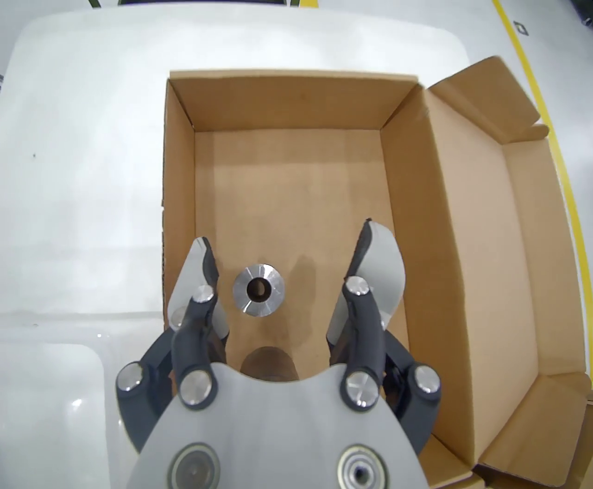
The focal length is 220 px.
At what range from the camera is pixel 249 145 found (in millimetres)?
227

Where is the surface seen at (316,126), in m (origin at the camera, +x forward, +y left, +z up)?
(0.232, -0.028, 0.116)

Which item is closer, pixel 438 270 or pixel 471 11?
pixel 438 270

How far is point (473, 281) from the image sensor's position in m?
0.166

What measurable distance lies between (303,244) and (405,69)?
10.24 inches

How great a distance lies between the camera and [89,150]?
0.703 ft

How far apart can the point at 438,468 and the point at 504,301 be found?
0.494 feet

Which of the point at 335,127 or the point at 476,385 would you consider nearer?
the point at 476,385

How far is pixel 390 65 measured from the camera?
0.264m

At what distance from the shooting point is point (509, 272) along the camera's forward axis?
213mm

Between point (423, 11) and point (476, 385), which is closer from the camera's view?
point (476, 385)

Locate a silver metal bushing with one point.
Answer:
(258,289)

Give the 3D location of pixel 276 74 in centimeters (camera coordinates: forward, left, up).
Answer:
(16.9, 1.1, 12.7)

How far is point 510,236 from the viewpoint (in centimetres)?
23.7

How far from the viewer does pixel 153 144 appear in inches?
8.72

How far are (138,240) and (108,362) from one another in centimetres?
11.3

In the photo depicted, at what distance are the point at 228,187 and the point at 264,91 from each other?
0.297 feet

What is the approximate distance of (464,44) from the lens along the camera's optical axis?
42.67 inches
